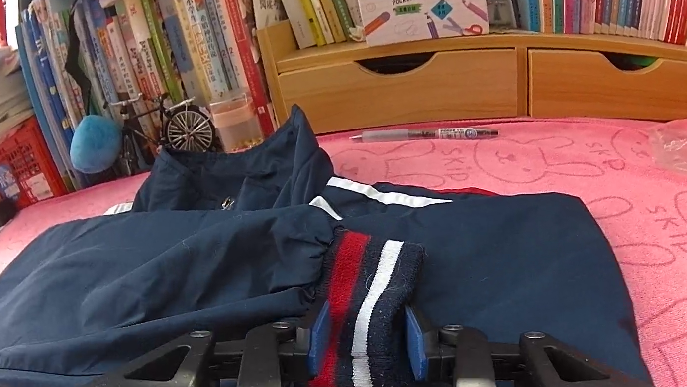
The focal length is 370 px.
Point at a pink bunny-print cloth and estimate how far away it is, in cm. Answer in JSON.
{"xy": [658, 228], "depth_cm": 19.2}
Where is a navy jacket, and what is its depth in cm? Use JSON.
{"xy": [484, 248], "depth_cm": 17.6}
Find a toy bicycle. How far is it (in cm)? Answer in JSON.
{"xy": [171, 129], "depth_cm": 40.1}
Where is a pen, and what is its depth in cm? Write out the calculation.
Location: (424, 135)
Endpoints: (353, 136), (498, 132)
Apparent size = √((498 − 353)² + (136 − 132)²) = 145 px
True size ≈ 13.8 cm
Depth = focal length × true size ÷ apparent size = 370 × 13.8 ÷ 145 = 35.2 cm
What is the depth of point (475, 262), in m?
0.17
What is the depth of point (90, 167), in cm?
37.7
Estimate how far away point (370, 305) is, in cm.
13.5
